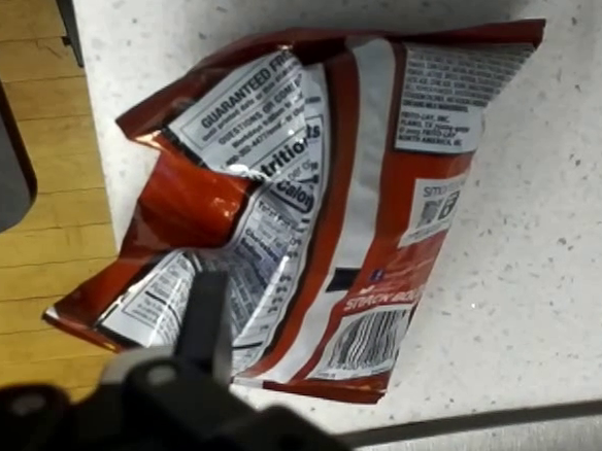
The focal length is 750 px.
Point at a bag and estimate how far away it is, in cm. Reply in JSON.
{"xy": [347, 201], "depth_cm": 21.7}
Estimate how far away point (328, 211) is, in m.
0.21
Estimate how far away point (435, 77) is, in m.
0.22
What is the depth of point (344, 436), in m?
0.31
